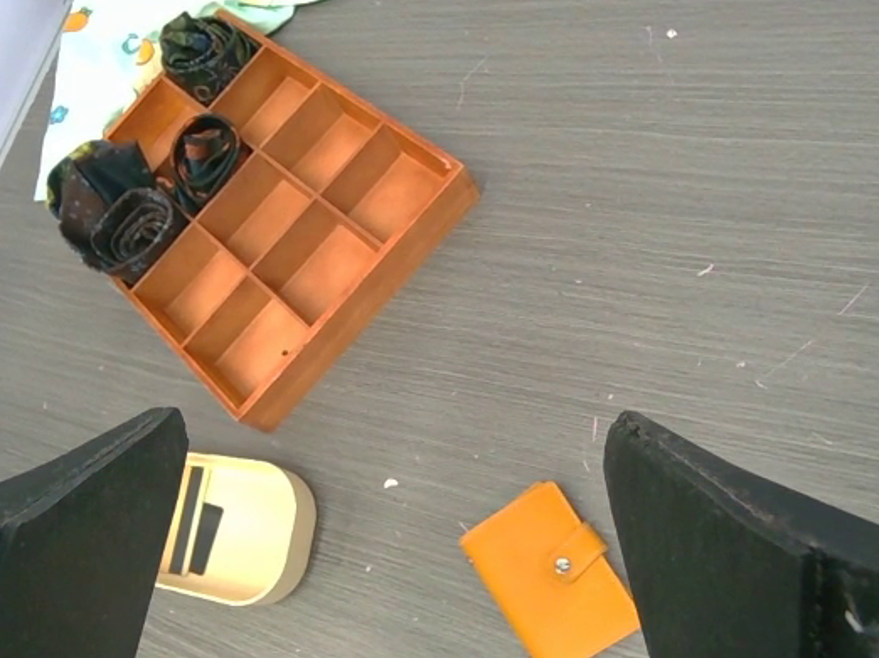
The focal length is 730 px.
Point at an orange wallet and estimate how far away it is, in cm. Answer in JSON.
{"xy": [534, 547], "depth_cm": 47.3}
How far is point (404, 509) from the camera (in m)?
0.532
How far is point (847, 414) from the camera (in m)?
0.450
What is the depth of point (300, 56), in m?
0.724
